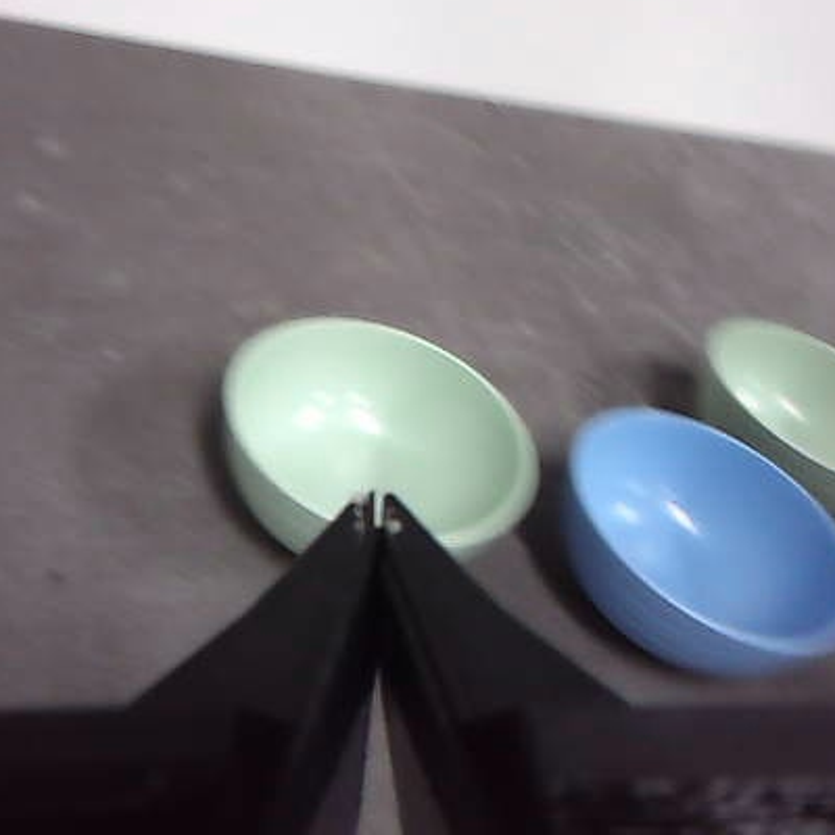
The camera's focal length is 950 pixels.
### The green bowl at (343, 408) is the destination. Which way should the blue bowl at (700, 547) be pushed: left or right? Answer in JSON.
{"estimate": "left"}

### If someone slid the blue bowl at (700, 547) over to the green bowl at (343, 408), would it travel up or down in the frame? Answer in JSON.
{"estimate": "up"}

